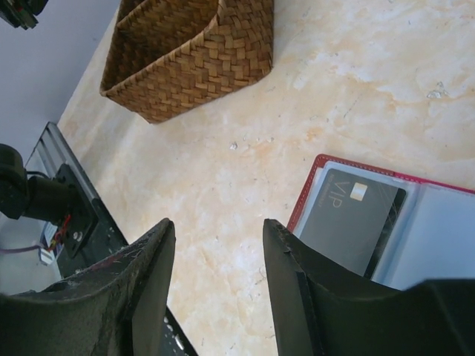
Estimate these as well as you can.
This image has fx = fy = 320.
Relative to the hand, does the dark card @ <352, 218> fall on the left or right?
right
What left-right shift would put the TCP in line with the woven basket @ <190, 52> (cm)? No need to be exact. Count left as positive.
3
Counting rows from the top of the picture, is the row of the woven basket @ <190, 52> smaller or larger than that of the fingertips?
smaller
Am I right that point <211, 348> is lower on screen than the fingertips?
yes
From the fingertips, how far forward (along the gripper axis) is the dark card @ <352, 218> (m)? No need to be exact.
0.04
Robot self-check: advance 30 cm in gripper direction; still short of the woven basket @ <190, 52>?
no
